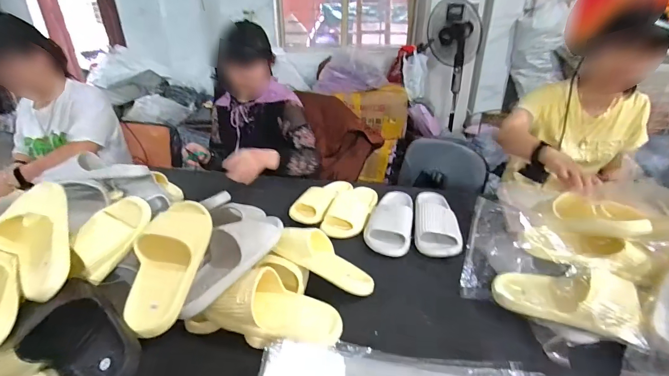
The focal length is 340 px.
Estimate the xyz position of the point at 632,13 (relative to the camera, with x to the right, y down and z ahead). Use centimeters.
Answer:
(76.1, -44.5, 86.0)

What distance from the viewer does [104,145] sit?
1.323 meters

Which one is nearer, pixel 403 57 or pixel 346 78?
pixel 346 78

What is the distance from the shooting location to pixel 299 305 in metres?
0.585

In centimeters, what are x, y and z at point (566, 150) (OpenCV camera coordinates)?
(77.2, -12.6, 112.3)

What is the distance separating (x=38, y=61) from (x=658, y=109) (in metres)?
3.240

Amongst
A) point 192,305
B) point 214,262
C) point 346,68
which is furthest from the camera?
point 346,68

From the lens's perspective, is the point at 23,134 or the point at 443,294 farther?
the point at 23,134

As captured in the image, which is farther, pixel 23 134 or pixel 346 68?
pixel 346 68

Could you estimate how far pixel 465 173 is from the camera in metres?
1.389

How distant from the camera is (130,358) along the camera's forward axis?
45.7 cm

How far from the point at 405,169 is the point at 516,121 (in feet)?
2.196

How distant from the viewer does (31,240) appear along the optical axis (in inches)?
22.47

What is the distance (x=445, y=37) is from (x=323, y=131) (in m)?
1.632

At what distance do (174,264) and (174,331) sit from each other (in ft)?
0.360

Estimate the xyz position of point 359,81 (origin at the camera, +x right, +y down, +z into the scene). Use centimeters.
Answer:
(18.0, -75.9, 240.0)

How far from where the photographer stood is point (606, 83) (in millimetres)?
1004

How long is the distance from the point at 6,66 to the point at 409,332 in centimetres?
171.3

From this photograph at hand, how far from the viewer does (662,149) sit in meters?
1.873

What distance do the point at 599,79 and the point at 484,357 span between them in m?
0.936

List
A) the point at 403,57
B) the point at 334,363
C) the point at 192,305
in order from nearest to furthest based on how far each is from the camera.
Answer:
the point at 334,363
the point at 192,305
the point at 403,57

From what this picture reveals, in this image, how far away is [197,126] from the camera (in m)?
2.614

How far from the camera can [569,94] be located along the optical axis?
1078 millimetres
